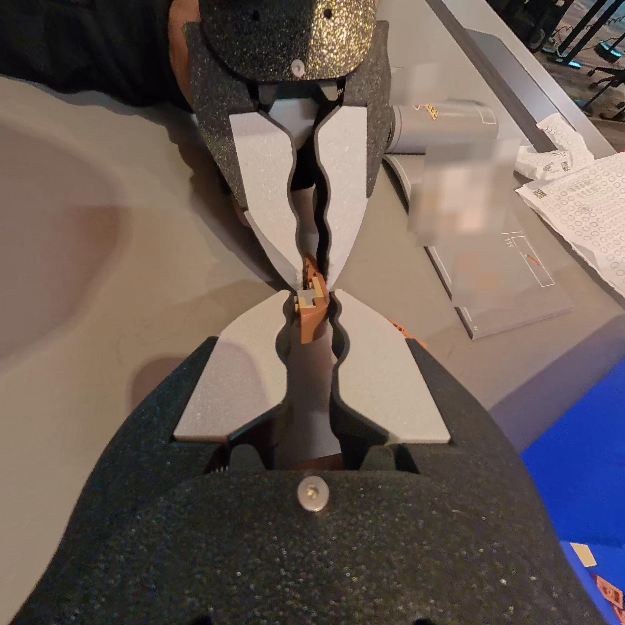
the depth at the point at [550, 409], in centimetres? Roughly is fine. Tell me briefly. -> The point at [550, 409] is at a depth of 19 centimetres.
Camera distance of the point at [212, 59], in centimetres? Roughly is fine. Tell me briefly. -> In this image, the depth of the point at [212, 59] is roughly 11 centimetres.
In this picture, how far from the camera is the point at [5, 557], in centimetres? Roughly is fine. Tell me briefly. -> From the lens, the point at [5, 557] is about 10 centimetres away.
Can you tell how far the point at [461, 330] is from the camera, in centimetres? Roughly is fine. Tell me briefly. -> The distance from the camera to the point at [461, 330] is 20 centimetres.
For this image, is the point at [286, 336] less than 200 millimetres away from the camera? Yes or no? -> Yes
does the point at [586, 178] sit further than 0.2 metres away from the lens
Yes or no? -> Yes
